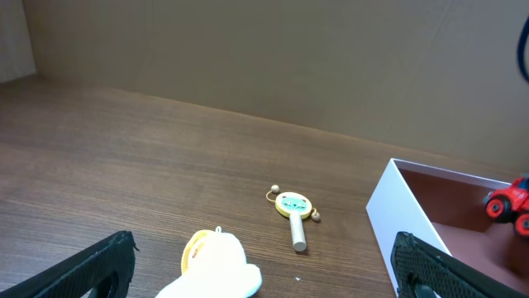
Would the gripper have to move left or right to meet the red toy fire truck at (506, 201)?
In this image, the red toy fire truck at (506, 201) sits on the gripper's right.
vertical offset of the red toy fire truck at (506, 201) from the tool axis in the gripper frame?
The TCP, moving up or down in the end effector's frame to center on the red toy fire truck at (506, 201), needs to go 119 millimetres down.
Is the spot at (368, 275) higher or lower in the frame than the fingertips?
The spot at (368, 275) is lower in the frame.
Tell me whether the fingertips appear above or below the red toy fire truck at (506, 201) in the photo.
In the photo, the fingertips are below the red toy fire truck at (506, 201).
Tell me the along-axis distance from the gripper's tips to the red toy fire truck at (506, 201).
The approach depth from the fingertips to the red toy fire truck at (506, 201) is about 182 millimetres.
